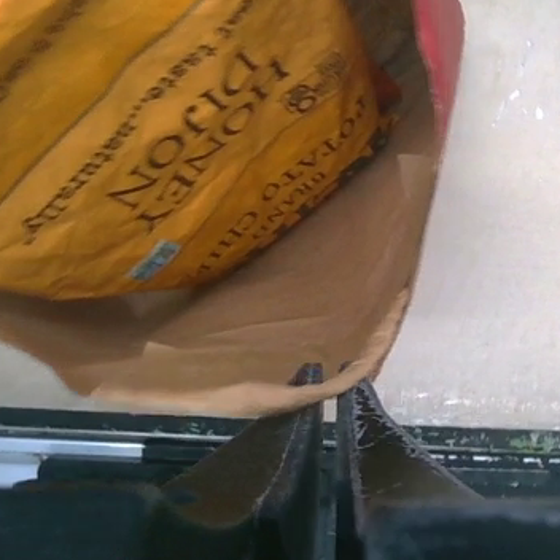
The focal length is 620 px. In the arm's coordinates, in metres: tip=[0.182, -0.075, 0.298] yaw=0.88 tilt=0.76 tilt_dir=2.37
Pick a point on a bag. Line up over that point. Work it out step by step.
Bag: pixel (218, 350)
Where the gripper would land: (322, 308)
Error right in the image ≈ -0.039 m
Error up in the image ≈ -0.013 m
Image right, in the arm's axes = (cos(yaw), sin(yaw)) = (cos(0.88), sin(0.88)) = (0.637, 0.771)
Image up, in the arm's axes = (-sin(yaw), cos(yaw)) = (-0.771, 0.637)
Move = error right · image right + error up · image up = -0.039 · (0.637, 0.771) + (-0.013) · (-0.771, 0.637) = (-0.015, -0.038) m
Goal = tip + move = (0.182, -0.075) + (-0.015, -0.038) = (0.167, -0.113) m
Distance to move = √((-0.015)² + (-0.038)²) = 0.041 m
Lined up to begin with (within 0.02 m)? 0.041 ≥ 0.02, so no
